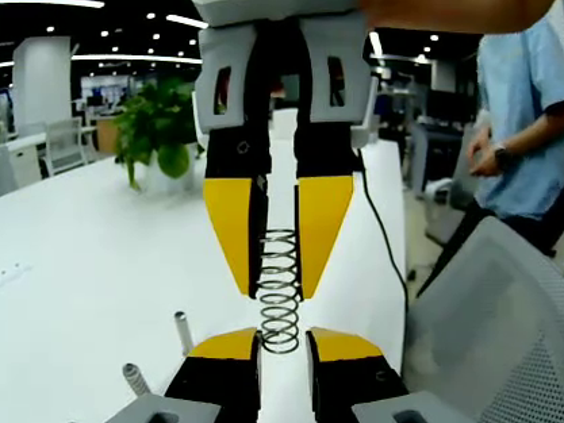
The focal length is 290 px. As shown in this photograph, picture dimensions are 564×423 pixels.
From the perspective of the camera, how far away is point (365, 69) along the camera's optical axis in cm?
10.9

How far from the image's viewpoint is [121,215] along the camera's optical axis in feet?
1.905

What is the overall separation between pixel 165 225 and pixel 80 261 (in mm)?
194

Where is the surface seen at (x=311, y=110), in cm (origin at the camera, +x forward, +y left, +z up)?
(11.2, -1.2, 4.2)

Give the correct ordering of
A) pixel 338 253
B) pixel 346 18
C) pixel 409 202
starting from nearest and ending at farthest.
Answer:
pixel 346 18 → pixel 338 253 → pixel 409 202

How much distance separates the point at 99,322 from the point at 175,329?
0.105 m

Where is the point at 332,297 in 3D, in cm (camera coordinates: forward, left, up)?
(36.9, -6.7, -11.6)

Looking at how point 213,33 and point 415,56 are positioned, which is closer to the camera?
point 213,33

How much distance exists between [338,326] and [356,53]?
297 millimetres

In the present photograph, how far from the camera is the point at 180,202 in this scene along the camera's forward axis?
0.662 meters

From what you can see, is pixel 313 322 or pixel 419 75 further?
pixel 419 75

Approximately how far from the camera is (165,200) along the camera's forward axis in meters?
0.673

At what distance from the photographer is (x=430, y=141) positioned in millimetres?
2303

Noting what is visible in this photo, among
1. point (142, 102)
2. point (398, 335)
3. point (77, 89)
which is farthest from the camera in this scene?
point (77, 89)

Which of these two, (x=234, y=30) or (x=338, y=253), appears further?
(x=338, y=253)

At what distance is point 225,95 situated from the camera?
0.123 meters

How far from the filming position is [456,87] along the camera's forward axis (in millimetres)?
4617

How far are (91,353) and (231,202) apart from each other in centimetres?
28.8

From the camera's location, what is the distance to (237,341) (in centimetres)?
9.4

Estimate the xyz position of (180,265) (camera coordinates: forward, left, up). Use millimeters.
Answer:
(425, 158, -86)

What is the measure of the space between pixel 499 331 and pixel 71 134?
3294mm

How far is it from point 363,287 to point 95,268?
42.0 centimetres

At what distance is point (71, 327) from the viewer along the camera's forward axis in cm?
26.8
